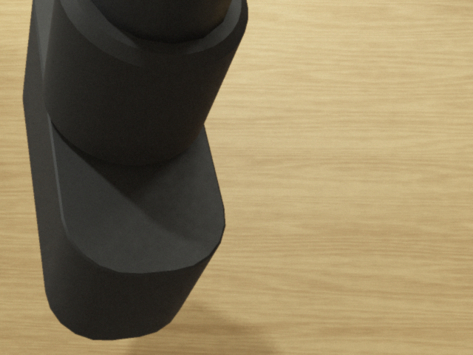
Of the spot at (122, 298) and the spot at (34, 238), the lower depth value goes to the spot at (122, 298).
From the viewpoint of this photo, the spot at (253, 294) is 46.4cm away.
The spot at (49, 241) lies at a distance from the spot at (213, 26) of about 9.6cm.
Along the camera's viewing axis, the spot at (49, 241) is 26.0cm out.
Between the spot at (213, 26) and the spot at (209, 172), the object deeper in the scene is the spot at (209, 172).
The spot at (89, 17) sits 20.4cm from the camera.
